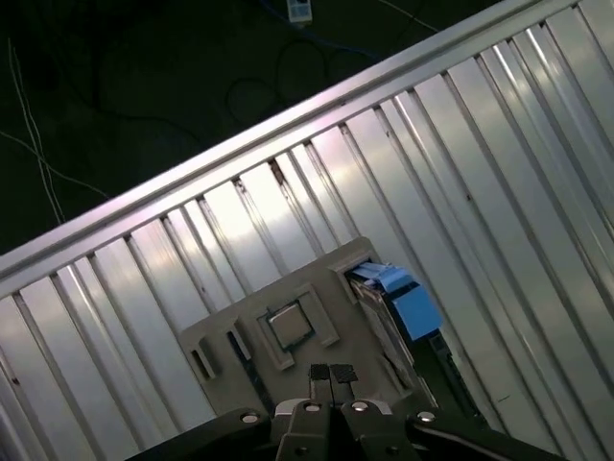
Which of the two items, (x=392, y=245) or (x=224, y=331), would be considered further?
(x=392, y=245)

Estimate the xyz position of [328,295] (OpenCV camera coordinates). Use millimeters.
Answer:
(23, 58, 368)

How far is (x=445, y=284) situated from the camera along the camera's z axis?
1.253 feet

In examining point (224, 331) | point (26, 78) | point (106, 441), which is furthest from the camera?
point (26, 78)

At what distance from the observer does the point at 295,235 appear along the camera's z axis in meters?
0.378

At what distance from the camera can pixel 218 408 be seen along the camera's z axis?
362 mm

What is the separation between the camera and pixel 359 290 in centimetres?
30.1

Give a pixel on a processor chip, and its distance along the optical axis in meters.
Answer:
(289, 327), 0.357 meters

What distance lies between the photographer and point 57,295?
1.204 ft

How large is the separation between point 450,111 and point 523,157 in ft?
0.292

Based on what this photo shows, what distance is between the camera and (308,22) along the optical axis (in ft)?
4.062

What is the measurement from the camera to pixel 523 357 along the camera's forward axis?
38.2 centimetres

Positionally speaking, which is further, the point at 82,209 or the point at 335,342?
the point at 82,209

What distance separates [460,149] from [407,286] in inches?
8.87

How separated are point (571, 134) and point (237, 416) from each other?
1.446 feet

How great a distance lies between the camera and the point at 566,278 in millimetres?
387

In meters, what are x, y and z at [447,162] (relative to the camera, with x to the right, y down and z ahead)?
(0.146, -0.074, 0.390)

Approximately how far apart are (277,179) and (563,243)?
30.1 centimetres

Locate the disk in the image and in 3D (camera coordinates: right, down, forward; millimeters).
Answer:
(389, 303), at (49, 40, 221)
